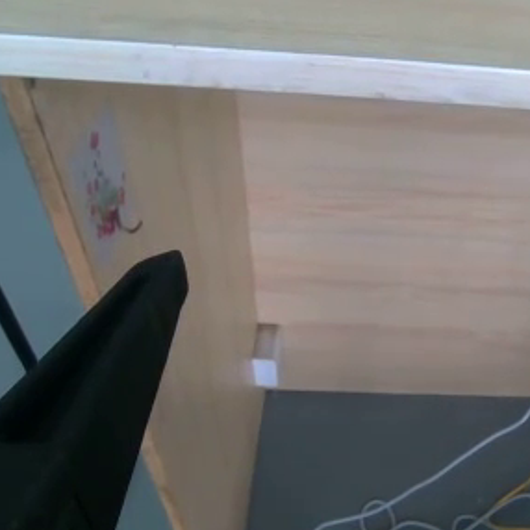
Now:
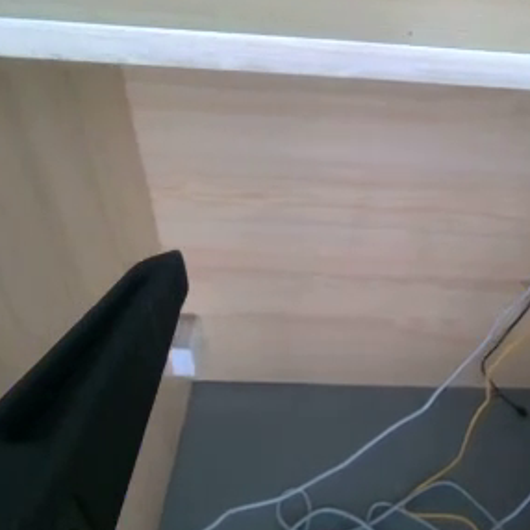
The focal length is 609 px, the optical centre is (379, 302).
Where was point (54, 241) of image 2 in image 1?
[196, 261]
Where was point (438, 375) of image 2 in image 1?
[516, 386]
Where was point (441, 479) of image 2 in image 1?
[524, 491]
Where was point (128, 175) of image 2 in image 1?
[238, 188]
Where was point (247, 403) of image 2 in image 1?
[324, 414]
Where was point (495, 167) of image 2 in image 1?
out of view
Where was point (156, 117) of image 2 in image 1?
[267, 129]
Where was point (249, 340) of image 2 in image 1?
[328, 350]
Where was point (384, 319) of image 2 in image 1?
[468, 330]
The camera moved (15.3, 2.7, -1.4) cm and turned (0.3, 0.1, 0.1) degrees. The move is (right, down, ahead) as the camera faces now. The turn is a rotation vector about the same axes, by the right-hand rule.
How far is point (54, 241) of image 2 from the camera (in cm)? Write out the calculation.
In image 1: (196, 261)
Lens distortion: small
Without the rotation = (196, 261) rotated by (-0.3, -0.1, -0.1) degrees = (195, 265)
Disparity in x = 195 - 54 = 141 px
Pixels from centre = 195 - 379 = -184 px
Depth = (focal length · move right - pixels from centre · move ahead) / disparity = (609 · 15.3 - (-184) · (-1.4)) / 141 = (9317.7 - 257.6) / 141 = 9060.1 / 141 = 64.3 cm
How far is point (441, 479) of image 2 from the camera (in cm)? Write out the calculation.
In image 1: (524, 491)
Lens distortion: small
Without the rotation = (524, 491) rotated by (-0.3, -0.1, -0.1) degrees = (523, 494)
Disparity in x = 523 - 441 = 82 px
Pixels from centre = 523 - 379 = 144 px
Depth = (focal length · move right - pixels from centre · move ahead) / disparity = (609 · 15.3 - 144 · (-1.4)) / 82 = (9317.7 - (-201.6)) / 82 = 9519.3 / 82 = 116.1 cm
